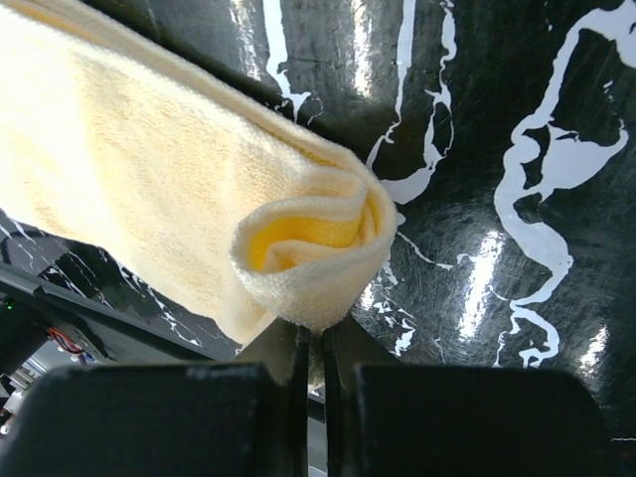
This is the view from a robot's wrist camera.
point (530, 418) z distance from camera	31 mm
point-to-point distance point (82, 299)–point (258, 163)	311 mm
farther of point (258, 163) and point (82, 299)	Point (82, 299)
which nearer point (559, 314) vs point (147, 198)	Point (559, 314)
3D distance between point (524, 337) and point (147, 198)	159 mm
range to point (15, 281)	407 mm
estimated depth of point (524, 337)	140 mm
